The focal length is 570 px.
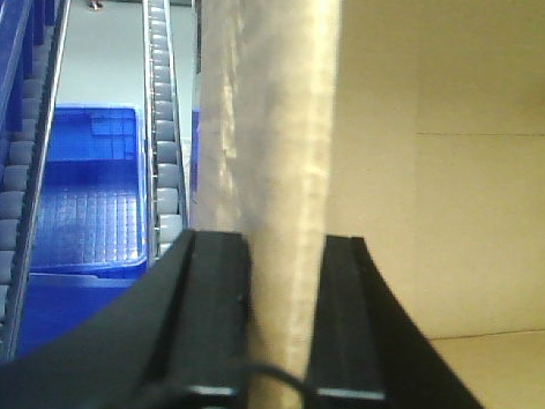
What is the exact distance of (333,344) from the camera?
83mm

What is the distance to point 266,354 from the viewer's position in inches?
3.61

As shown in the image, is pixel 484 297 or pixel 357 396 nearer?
pixel 357 396

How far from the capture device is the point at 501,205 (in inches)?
14.41

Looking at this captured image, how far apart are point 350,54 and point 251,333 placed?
0.822 feet

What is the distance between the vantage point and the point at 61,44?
698mm

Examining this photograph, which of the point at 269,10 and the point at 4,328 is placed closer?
the point at 269,10

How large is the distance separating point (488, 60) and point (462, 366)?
18.0 centimetres

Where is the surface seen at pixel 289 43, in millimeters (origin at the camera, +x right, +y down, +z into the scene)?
(3, -24, 85)

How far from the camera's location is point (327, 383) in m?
0.076

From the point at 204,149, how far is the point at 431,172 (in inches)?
8.05

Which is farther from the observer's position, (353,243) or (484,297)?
(484,297)

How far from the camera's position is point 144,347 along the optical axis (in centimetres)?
7.6

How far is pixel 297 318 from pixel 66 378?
33 mm

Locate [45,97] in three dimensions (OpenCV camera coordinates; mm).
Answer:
(-279, -131, 694)

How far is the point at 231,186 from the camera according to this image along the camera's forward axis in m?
0.128

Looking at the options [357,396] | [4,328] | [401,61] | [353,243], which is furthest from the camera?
[4,328]

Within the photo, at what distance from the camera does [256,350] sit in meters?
0.094

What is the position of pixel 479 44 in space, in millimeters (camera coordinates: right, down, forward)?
(124, -96, 341)

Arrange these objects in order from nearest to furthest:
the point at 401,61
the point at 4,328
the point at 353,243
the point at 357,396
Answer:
the point at 357,396 → the point at 353,243 → the point at 401,61 → the point at 4,328

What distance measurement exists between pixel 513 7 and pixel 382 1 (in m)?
0.086

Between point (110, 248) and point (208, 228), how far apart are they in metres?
0.995

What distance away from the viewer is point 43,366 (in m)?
0.070
